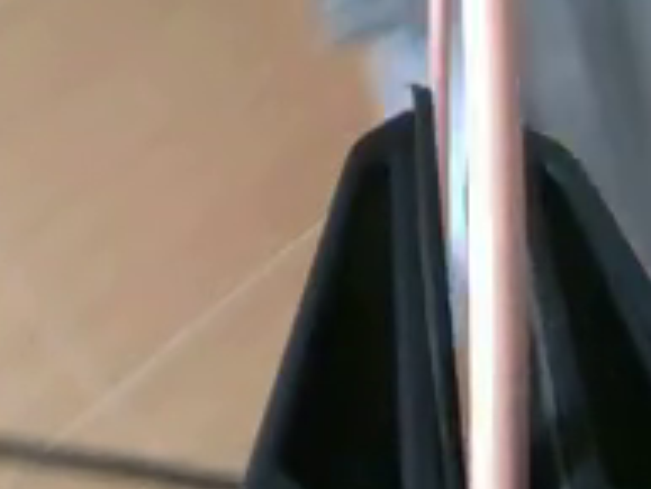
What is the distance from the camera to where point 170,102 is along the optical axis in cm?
155.5

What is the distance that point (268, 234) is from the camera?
1.383 m

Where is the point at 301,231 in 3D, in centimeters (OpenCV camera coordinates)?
(-2.7, -1.8, 137.5)

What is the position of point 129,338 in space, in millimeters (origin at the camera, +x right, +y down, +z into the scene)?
(-238, 115, 1362)

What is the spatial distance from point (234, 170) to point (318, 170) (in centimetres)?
11.9

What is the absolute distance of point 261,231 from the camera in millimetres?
1390

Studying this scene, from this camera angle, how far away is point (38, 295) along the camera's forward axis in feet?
4.721

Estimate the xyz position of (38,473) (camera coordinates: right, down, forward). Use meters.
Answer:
(-0.330, 0.265, 1.295)

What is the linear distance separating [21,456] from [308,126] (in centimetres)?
54.8

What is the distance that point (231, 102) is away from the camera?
1.523 m

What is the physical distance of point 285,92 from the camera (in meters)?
1.502

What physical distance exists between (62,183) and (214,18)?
33.3 centimetres

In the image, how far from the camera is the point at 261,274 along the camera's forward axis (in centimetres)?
135.4

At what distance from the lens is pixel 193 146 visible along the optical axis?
1499 millimetres

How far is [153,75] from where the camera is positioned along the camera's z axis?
5.235 ft

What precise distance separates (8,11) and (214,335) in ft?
2.461
